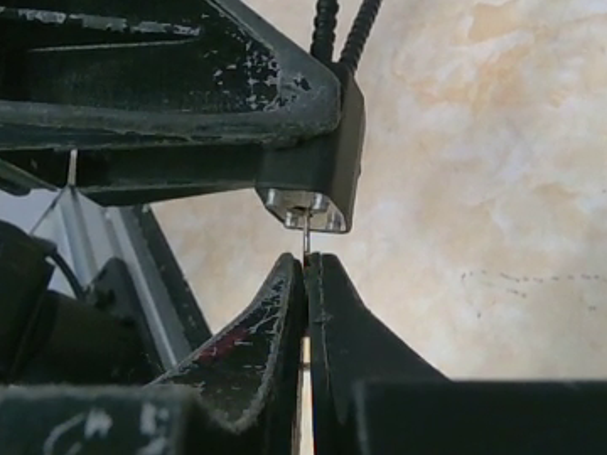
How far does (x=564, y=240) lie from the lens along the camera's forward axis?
0.26 meters

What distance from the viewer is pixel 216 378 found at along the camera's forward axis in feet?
0.27

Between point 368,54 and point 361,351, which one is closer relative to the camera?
point 361,351

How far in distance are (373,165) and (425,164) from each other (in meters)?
0.04

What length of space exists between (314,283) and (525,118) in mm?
218

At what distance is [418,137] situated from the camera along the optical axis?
0.35 meters

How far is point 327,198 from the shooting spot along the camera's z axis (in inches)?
5.44

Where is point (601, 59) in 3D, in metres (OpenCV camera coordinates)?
(0.134, -0.075, 0.286)

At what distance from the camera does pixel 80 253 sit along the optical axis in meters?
0.60

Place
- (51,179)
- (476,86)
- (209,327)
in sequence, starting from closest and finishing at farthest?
1. (51,179)
2. (476,86)
3. (209,327)

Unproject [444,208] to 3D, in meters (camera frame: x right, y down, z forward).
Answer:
(0.068, -0.010, 0.316)

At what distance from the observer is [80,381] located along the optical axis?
416 mm

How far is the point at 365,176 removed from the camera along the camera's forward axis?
37.0 cm

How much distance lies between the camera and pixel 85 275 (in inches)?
22.71

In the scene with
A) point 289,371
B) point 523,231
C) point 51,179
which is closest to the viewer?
point 289,371

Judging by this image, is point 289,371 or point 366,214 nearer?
point 289,371

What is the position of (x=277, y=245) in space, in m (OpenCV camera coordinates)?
(-0.015, 0.010, 0.401)

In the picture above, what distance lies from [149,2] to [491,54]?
24.2cm

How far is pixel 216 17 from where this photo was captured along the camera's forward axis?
5.48 inches

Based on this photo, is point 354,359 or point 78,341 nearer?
point 354,359

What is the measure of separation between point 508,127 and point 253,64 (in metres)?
0.20

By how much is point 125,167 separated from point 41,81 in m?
0.04

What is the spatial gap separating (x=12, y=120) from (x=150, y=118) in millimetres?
26
